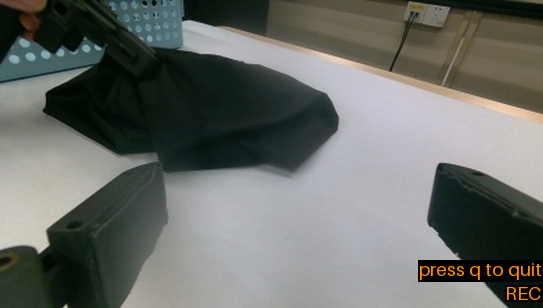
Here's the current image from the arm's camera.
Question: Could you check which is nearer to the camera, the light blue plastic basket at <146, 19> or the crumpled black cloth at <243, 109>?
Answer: The crumpled black cloth is the nearer one.

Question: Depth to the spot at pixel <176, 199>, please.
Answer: Around 19.3 cm.

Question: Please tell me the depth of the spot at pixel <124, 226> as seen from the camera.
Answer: 6.4 cm from the camera.

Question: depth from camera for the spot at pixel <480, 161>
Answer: The spot at pixel <480, 161> sits about 25.5 cm away.

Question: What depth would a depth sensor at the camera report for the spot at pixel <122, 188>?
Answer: I'd say 7.0 cm.

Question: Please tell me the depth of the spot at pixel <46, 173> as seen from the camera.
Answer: Close to 20.4 cm.

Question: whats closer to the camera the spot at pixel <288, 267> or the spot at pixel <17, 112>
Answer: The spot at pixel <288, 267> sits closer.

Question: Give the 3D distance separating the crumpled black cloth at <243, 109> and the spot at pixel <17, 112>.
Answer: Roughly 22.4 cm in a straight line.

